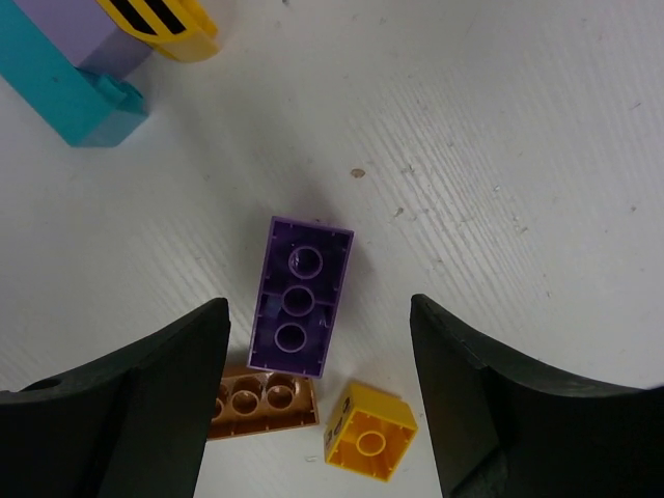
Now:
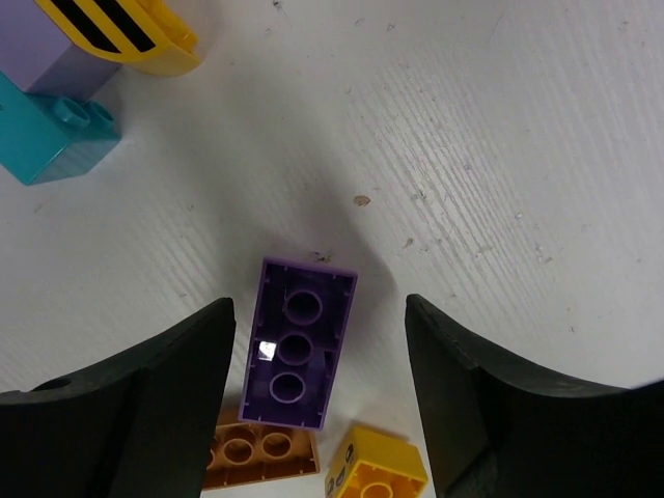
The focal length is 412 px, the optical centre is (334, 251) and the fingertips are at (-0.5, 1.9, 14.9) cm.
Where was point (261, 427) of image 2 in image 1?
[266, 379]
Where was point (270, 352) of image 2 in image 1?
[275, 305]
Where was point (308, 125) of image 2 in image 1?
[311, 105]
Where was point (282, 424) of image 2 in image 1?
[286, 372]
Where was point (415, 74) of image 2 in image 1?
[404, 62]
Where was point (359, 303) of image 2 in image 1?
[355, 268]
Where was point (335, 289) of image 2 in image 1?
[334, 249]
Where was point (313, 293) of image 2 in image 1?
[314, 250]
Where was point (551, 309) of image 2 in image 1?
[528, 275]
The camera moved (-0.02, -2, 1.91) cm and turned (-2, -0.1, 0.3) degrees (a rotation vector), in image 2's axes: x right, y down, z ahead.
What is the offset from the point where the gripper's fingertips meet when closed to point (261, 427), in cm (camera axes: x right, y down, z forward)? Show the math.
In image 1: (266, 379)
Lens distortion: small
With the camera's turn undone = (266, 379) rotated by (2, 0.1, -0.3) degrees = (268, 364)
Shift in y = 364 − 427 = -63 px
Pixels from centre = 364 − 251 = 113 px
Depth = (focal length × move down − pixels from centre × move ahead) ÷ shift = (412 × (-2) − 113 × 1.91) ÷ (-63) = (-824 − 215.83) ÷ (-63) = -1039.83 ÷ (-63) = 16.5 cm
Right of the camera = (x − centre x) × depth ÷ focal length = (261 − 334) × 16.5 ÷ 412 = -2.9 cm
Down from the camera = (y − centre y) × depth ÷ focal length = (427 − 251) × 16.5 ÷ 412 = 7.0 cm
Offset = (right, down, depth) − fingertips = (-2.9, 7.0, 16.5) − (-0.5, 1.9, 14.9) = (-2.4, 5.1, 1.6) cm
Between the fingers? no
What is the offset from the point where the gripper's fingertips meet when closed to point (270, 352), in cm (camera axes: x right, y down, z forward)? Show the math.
In image 1: (275, 305)
Lens distortion: small
With the camera's turn undone = (275, 305) rotated by (2, 0.1, -0.3) degrees = (276, 291)
Shift in y = 291 − 352 = -61 px
Pixels from centre = 291 − 251 = 40 px
Depth = (focal length × move down − pixels from centre × move ahead) ÷ shift = (412 × (-2) − 40 × 1.91) ÷ (-61) = (-824 − 76.4) ÷ (-61) = -900.4 ÷ (-61) = 14.8 cm
Right of the camera = (x − centre x) × depth ÷ focal length = (270 − 334) × 14.8 ÷ 412 = -2.3 cm
Down from the camera = (y − centre y) × depth ÷ focal length = (352 − 251) × 14.8 ÷ 412 = 3.6 cm
Offset = (right, down, depth) − fingertips = (-2.3, 3.6, 14.8) − (-0.5, 1.9, 14.9) = (-1.8, 1.7, -0.1) cm
Between the fingers? yes
